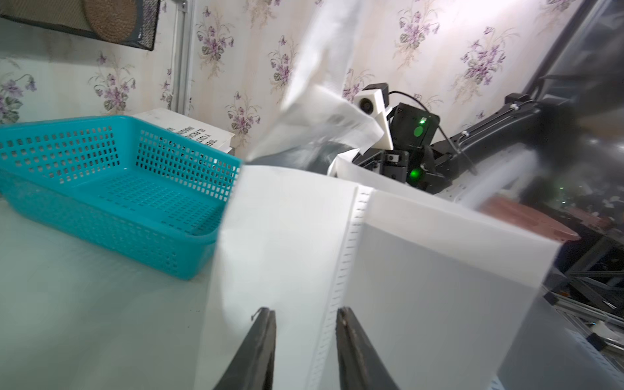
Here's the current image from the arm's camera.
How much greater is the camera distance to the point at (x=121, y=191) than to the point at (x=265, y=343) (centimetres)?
34.6cm
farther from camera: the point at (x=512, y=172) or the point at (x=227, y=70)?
the point at (x=227, y=70)
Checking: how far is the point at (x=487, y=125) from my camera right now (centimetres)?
40.8cm
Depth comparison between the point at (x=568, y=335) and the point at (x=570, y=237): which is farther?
the point at (x=570, y=237)
